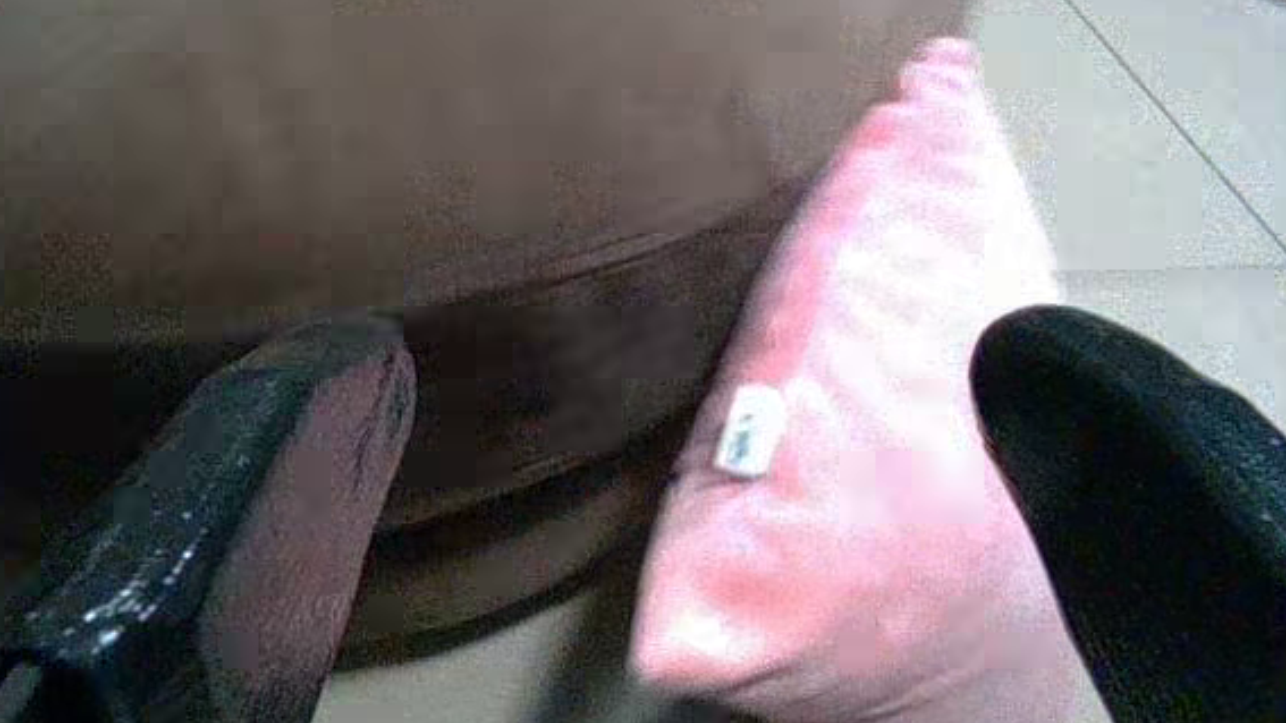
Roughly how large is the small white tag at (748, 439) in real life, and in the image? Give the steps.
Physical size ≈ 3.5 cm
Edges: (734, 477), (768, 388)
Size in the image = √((768 - 734)² + (477 - 388)²) = 95 px
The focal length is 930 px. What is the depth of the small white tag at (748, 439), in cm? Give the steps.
Distance = focal length · physical size / size in the image = 930 · 3.5 / 95 = 34.3 cm
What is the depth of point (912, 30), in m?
0.445
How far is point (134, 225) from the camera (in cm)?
30.2
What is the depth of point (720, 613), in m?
0.305
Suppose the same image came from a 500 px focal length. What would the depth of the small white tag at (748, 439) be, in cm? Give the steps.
Distance = focal length · physical size / size in the image = 500 · 3.5 / 95 = 18.4 cm
